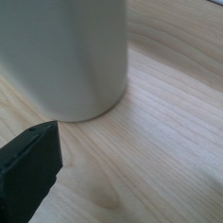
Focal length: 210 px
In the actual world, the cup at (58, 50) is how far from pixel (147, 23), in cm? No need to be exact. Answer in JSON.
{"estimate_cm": 12}

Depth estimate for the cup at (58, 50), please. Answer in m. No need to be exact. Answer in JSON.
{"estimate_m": 0.08}

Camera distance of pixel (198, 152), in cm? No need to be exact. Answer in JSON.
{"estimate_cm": 12}

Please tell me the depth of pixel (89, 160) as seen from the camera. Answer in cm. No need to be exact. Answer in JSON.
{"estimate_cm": 13}

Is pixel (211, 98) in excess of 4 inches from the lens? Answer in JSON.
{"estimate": true}

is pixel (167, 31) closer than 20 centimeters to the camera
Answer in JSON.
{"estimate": true}

